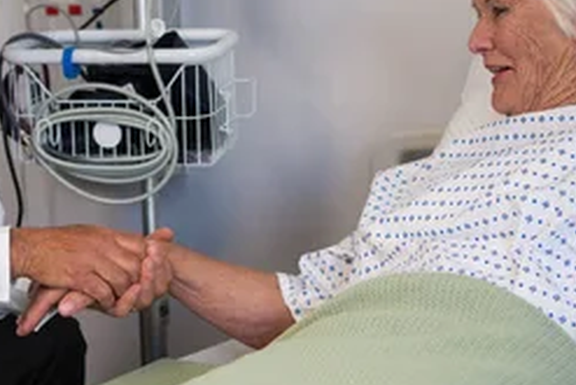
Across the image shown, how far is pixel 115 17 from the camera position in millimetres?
3043

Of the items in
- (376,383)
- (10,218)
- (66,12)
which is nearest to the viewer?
(376,383)

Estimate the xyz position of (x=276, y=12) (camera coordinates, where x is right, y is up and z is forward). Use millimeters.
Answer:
(-24, 358, 2939)

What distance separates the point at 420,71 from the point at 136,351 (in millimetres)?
949

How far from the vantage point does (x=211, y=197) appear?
10.2 ft

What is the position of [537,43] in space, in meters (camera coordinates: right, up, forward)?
(0.34, 0.20, 2.02)

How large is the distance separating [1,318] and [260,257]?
865 mm

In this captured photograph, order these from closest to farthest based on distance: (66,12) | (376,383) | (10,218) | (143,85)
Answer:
(376,383) → (143,85) → (66,12) → (10,218)

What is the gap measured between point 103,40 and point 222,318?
1.90 ft

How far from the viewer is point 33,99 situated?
2.50 m

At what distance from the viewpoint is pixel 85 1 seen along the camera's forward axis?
314cm

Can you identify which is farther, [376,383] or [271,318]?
[271,318]

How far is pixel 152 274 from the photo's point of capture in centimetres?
211

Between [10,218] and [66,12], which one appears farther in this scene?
[10,218]

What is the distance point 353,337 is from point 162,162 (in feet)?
2.22

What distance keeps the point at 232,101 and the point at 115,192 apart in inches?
20.9

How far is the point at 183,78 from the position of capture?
7.75 feet

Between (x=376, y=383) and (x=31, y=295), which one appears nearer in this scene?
(x=376, y=383)

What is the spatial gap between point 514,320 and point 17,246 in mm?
713

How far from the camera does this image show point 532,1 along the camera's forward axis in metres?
2.02

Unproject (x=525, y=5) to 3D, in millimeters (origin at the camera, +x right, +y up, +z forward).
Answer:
(324, 254, 2023)

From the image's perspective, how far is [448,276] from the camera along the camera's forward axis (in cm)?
180

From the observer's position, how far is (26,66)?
237cm
